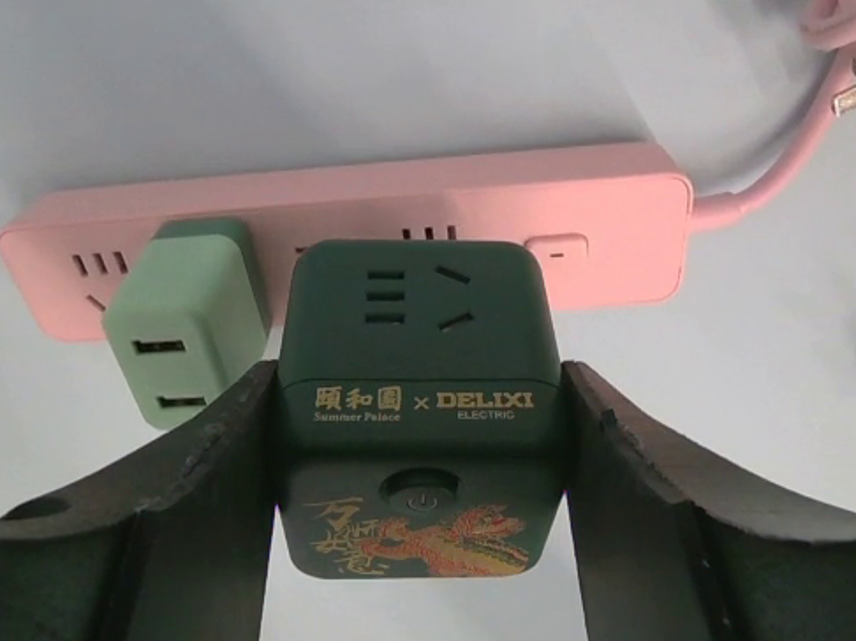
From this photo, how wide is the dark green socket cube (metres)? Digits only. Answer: 0.051
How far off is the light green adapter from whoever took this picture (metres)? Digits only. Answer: 0.172
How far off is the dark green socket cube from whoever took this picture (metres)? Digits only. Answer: 0.121
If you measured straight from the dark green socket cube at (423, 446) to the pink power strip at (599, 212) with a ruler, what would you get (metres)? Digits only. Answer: 0.110
